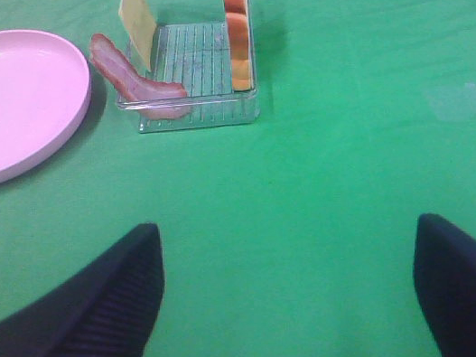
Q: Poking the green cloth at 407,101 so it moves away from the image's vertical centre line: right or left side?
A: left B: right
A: A
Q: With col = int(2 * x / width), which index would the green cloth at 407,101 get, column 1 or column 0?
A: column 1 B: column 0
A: A
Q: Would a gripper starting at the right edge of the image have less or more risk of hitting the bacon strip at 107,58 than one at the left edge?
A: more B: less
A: B
